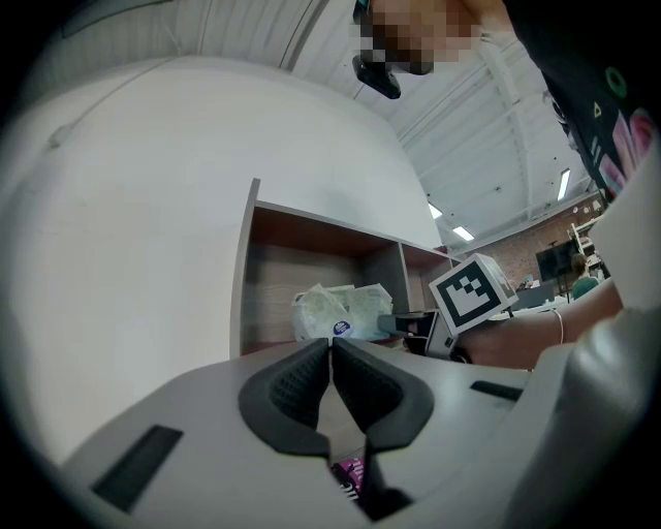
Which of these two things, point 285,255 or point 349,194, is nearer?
point 285,255

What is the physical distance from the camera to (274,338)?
0.279 metres

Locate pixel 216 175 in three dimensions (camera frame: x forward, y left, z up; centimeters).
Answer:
(30.4, 28.6, 22.0)

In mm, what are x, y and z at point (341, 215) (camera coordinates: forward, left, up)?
(464, -29, 148)

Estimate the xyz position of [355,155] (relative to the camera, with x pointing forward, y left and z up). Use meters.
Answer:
(0.632, -0.111, 0.501)

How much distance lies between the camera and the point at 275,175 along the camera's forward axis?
0.388 metres

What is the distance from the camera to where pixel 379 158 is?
75.5cm

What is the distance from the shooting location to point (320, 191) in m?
0.452

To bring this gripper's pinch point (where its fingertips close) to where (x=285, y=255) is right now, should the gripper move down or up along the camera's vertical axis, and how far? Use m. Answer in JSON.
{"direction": "up", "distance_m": 0.071}

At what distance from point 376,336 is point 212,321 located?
0.298 m

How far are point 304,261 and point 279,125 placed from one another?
54.3cm

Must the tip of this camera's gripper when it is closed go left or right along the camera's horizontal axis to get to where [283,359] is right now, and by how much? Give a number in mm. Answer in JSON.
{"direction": "left", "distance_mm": 33}

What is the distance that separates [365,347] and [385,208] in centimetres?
63.1

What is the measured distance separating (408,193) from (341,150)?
46.0cm

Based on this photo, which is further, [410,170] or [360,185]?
[410,170]

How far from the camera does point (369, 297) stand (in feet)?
0.874

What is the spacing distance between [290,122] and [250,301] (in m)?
0.679

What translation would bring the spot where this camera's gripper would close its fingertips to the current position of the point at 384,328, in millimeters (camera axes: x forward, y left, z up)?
(133, -81, -55)

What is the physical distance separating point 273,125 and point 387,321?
707 mm

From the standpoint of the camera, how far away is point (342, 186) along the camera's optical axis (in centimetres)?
51.1

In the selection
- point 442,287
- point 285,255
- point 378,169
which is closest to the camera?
point 442,287

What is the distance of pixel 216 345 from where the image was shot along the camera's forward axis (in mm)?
227

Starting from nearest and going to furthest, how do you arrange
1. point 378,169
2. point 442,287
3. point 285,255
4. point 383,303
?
point 442,287, point 383,303, point 285,255, point 378,169

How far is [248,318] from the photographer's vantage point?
0.267 meters

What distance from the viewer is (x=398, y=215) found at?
25.65 inches

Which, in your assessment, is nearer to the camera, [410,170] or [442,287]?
[442,287]

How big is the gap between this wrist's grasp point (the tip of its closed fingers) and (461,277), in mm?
138
